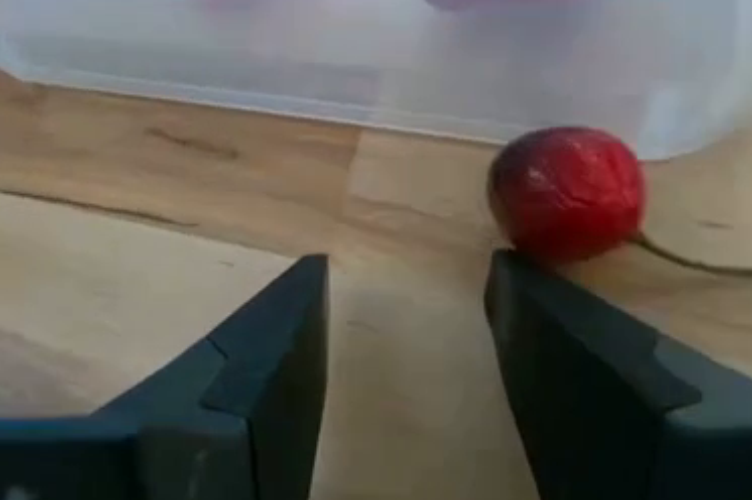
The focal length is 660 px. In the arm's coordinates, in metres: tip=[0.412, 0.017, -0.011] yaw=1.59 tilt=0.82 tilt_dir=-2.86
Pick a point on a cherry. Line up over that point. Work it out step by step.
Cherry: at (569, 192)
Going straight down, the gripper lands at: (432, 298)
Offset right in the image: about 0.025 m
Offset up in the image: about 0.010 m
Image right, in the arm's axes = (cos(yaw), sin(yaw)) = (cos(1.59), sin(1.59)) = (-0.019, 1.000)
Image up, in the arm's axes = (-sin(yaw), cos(yaw)) = (-1.000, -0.019)
Move = offset right * image right + offset up * image up = 0.025 * (-0.019, 1.000) + 0.010 * (-1.000, -0.019) = (-0.010, 0.025) m
Goal = tip + move = (0.412, 0.017) + (-0.010, 0.025) = (0.402, 0.042) m
Distance to move = sqrt((-0.010)^2 + 0.025^2) = 0.027 m
Already lined up (within 0.02 m)? 0.027 >= 0.02, so no
